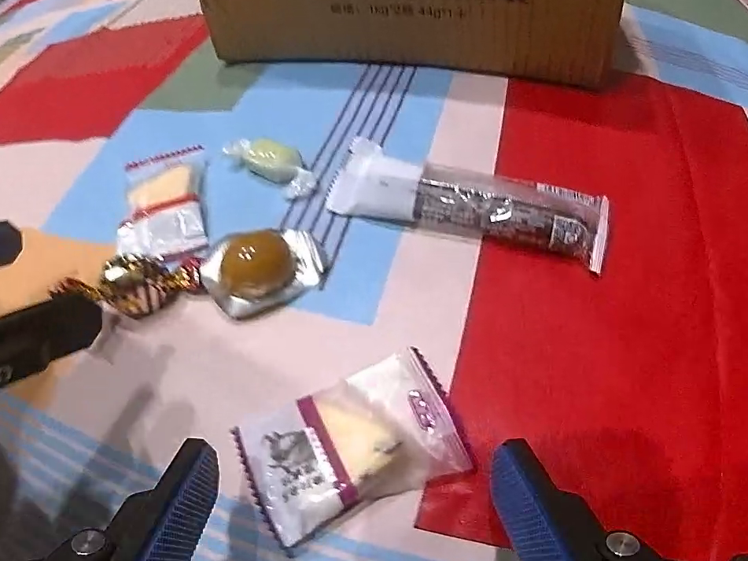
If the white packet at [380, 433] is going to bump into the round snack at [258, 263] by moving sideways, it has to move which way in the picture, left or right?
A: right
B: left
Answer: B
If a box is put right beside the white packet at [380, 433] on its left-hand side in the picture, is it horizontally closer to the round snack than the white packet at [380, 433] is?
A: yes
B: no
Answer: A
